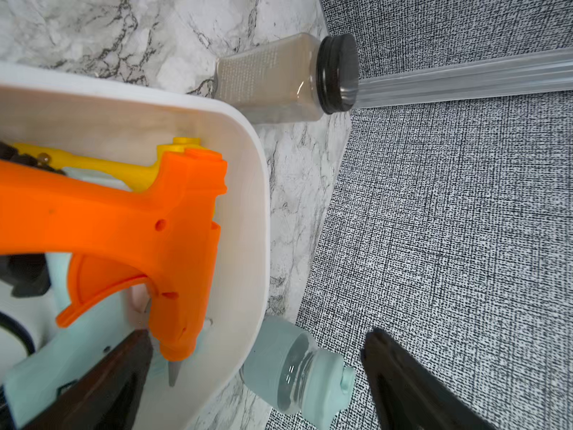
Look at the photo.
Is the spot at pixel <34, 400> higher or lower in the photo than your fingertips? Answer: Lower
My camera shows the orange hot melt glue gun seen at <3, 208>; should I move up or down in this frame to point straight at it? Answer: Up
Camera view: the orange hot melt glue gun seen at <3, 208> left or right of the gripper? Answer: Left
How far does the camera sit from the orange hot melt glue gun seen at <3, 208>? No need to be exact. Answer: Approximately 61 mm
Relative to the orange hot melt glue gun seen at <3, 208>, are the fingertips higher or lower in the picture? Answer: Lower
